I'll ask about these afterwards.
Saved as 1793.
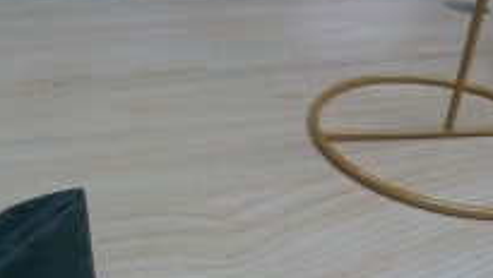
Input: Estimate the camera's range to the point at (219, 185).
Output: About 25.0 centimeters.
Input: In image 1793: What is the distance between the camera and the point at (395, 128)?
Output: About 30.7 centimeters.
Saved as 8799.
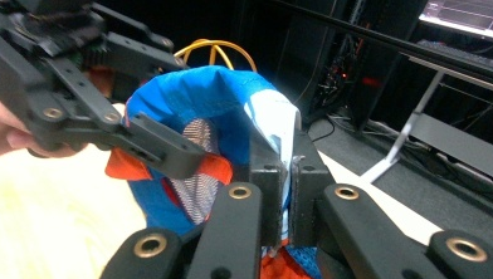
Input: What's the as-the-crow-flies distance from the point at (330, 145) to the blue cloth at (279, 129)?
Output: About 184.1 centimeters.
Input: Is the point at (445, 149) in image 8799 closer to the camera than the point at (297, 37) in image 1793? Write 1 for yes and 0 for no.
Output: 0
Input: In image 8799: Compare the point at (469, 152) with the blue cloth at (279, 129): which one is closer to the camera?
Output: The blue cloth at (279, 129).
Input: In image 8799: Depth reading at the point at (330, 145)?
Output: About 184.5 centimeters.
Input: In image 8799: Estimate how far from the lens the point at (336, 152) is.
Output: About 177.9 centimeters.
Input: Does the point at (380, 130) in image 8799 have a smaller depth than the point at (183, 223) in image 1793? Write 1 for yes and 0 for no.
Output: 0
